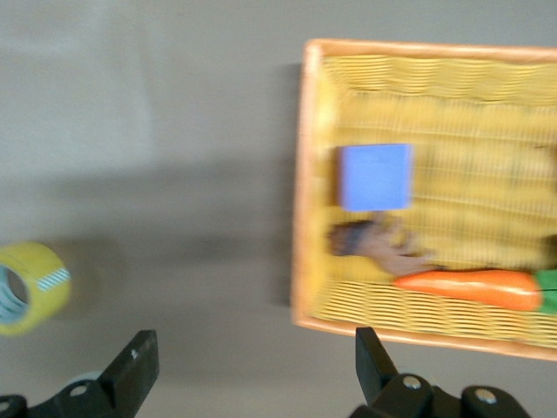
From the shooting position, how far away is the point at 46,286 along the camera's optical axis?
414 mm

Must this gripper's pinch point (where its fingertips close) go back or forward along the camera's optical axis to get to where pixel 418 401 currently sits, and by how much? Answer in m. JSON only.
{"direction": "back", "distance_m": 0.069}

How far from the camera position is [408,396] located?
0.320 feet

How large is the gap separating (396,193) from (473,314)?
169mm

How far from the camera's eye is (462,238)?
15.10 inches

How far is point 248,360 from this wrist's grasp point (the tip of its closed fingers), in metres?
0.304

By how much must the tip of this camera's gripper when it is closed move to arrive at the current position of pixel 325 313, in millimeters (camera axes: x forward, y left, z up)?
(194, -59, -50)

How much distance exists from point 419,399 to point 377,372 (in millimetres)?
20

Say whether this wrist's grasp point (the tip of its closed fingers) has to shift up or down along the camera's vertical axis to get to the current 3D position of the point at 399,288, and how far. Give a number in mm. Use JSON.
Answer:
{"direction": "down", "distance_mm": 32}

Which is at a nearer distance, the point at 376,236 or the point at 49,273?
the point at 376,236

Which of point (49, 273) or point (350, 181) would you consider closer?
point (350, 181)

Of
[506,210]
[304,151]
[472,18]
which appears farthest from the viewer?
[506,210]

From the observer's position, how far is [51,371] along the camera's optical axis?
0.474m

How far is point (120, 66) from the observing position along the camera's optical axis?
388 millimetres

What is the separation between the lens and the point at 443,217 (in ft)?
1.251

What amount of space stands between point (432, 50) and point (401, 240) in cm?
19.9

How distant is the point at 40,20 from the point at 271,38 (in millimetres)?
272

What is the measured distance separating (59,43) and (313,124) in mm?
322

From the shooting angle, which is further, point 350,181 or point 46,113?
point 46,113

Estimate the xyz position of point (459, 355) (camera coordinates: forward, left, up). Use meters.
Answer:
(0.406, -0.217, -0.177)

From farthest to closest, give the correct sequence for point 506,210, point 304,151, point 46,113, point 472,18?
point 46,113 → point 506,210 → point 472,18 → point 304,151

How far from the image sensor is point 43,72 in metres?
0.399

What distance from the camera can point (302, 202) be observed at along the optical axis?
324mm

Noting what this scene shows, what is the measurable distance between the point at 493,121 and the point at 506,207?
0.317ft

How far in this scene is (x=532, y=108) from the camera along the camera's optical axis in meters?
0.351

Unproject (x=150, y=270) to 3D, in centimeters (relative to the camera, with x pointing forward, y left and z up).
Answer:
(42.9, 16.6, -7.7)

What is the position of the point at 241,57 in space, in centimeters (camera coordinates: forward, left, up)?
(37.2, 4.3, 17.0)
